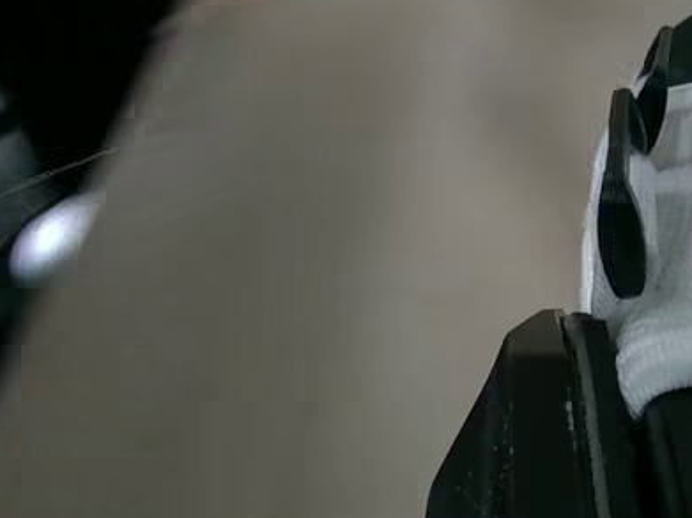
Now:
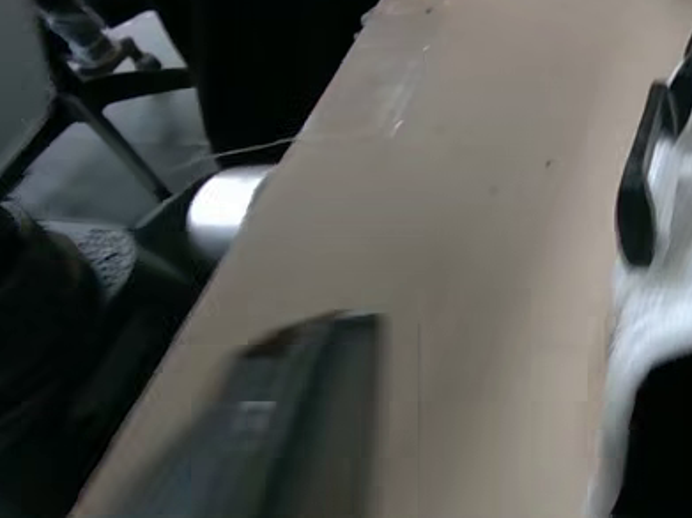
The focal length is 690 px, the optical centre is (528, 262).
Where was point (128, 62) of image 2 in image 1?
out of view
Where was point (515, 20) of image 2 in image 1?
[322, 15]
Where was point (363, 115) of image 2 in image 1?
[176, 131]
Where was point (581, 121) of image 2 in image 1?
[396, 105]
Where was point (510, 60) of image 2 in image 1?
[321, 56]
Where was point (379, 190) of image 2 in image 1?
[202, 203]
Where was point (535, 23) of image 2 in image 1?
[342, 16]
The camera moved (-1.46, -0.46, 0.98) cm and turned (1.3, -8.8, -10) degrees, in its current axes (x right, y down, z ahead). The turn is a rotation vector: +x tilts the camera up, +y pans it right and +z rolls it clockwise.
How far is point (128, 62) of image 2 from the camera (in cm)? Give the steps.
Match in image 1: out of view, so can't triangulate
Depth by eye ~ 118.1 cm
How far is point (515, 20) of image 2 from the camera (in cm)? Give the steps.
Match in image 1: (322, 15)
Lens distortion: small
Without the rotation = (322, 15) rotated by (-1.3, 8.8, 10) degrees = (476, 17)
Parallax in x = 476 - 515 = -39 px
Pixels from centre = 476 - 528 = -52 px
Depth = (focal length * move right - pixels from centre * move ahead) / parallax = (690 * (-1.46) - (-52) * 0.98) / (-39) = (-1007.4 - (-50.96)) / (-39) = -956.44 / (-39) = 24.5 cm
